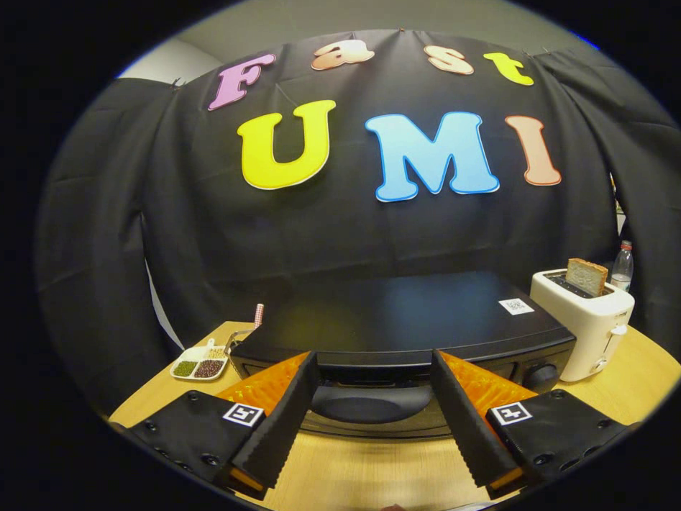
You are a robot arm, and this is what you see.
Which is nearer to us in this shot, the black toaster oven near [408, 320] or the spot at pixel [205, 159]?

The black toaster oven near [408, 320].

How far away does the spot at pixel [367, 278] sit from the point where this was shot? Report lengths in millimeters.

About 644 mm.

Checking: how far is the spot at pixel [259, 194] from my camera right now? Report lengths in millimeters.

About 653 mm.

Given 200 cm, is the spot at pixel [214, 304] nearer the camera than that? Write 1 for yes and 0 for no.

1

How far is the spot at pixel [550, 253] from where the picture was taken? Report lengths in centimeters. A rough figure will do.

It's about 54 cm away.

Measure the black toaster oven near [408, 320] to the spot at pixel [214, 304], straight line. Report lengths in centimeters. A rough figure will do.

Straight line: 74 cm.

